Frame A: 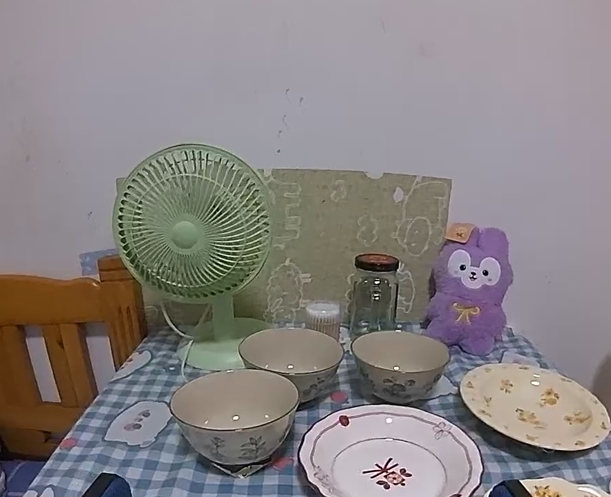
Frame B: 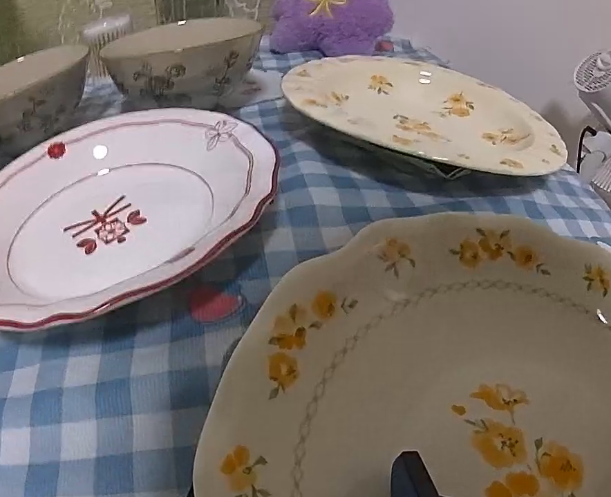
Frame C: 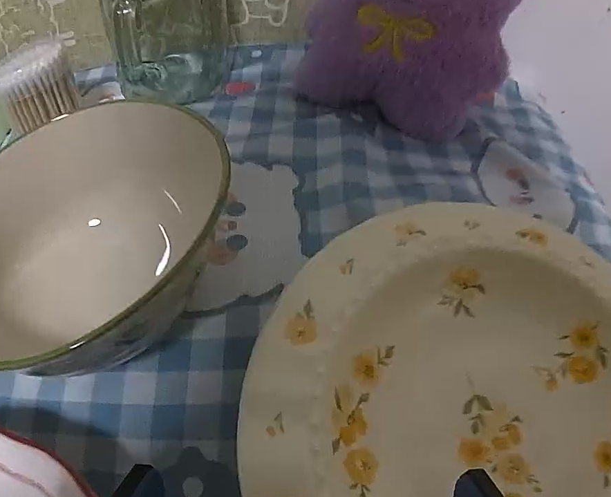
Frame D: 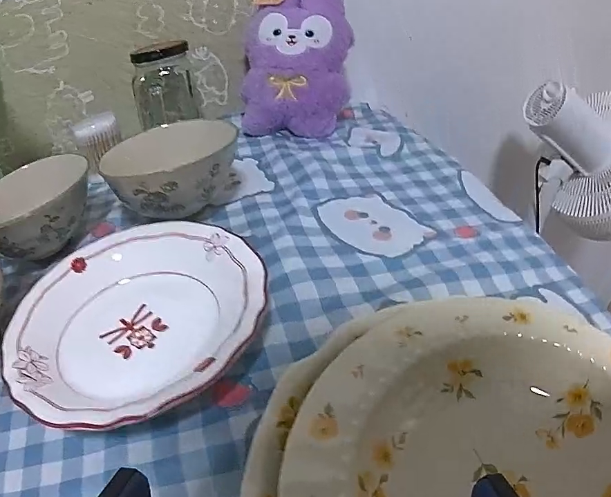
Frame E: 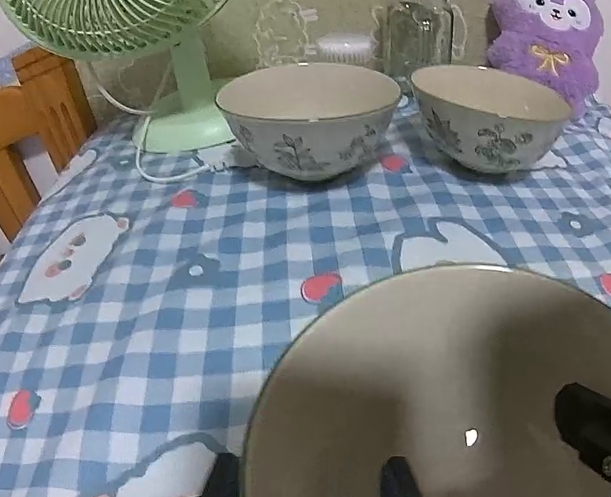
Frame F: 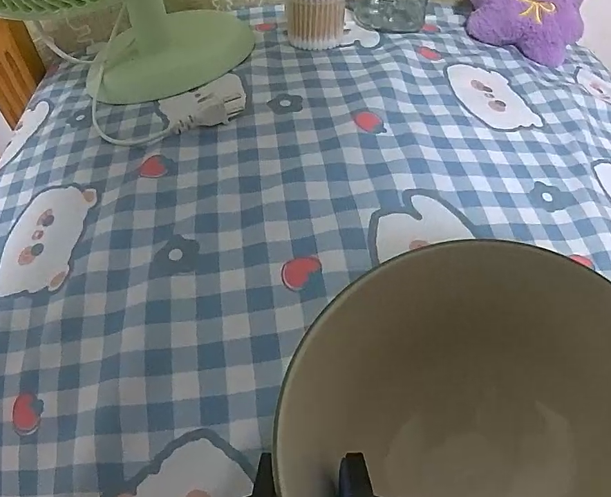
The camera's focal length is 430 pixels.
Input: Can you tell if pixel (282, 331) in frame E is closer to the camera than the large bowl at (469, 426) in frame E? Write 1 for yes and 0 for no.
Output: 0
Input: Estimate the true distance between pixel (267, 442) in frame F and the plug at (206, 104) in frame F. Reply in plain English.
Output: Around 26.8 centimetres, point to point.
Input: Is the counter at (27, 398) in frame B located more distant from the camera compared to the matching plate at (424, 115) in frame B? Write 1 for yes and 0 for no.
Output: 0
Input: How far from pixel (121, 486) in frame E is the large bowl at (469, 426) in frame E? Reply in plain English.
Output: It comes to 14.5 centimetres.
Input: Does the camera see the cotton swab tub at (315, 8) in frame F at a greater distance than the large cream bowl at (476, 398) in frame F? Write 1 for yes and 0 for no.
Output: 1
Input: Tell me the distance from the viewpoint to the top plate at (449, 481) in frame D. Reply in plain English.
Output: 16.0 centimetres or so.
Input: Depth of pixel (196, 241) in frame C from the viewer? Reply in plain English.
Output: 11.8 centimetres or so.
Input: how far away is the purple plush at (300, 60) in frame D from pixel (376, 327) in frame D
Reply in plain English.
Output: Around 39.6 centimetres.
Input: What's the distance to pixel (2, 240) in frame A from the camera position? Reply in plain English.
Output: Its depth is about 73.1 centimetres.
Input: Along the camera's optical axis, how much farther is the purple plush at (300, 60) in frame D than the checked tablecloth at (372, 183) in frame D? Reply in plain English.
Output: It's 6.7 centimetres farther away.
